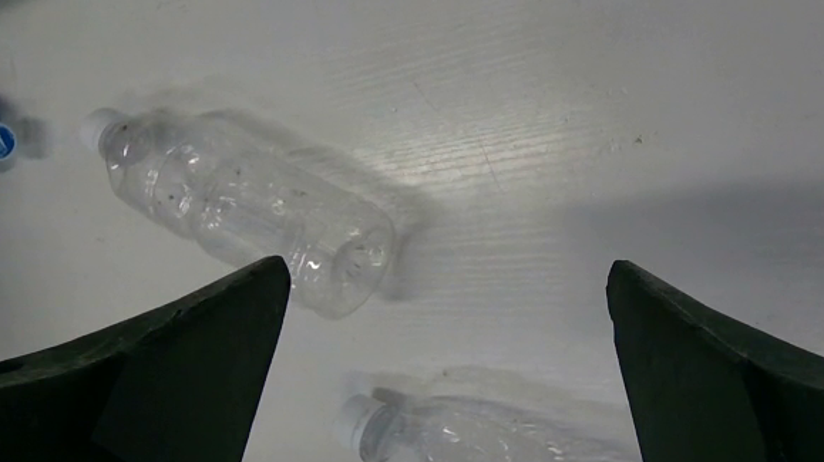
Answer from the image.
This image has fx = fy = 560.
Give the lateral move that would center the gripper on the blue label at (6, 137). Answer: Left 34.9 centimetres
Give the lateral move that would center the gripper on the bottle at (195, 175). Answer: Left 16.7 centimetres
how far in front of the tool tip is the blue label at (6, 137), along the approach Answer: 22.6 centimetres
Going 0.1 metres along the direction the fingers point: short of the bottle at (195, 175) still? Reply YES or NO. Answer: YES
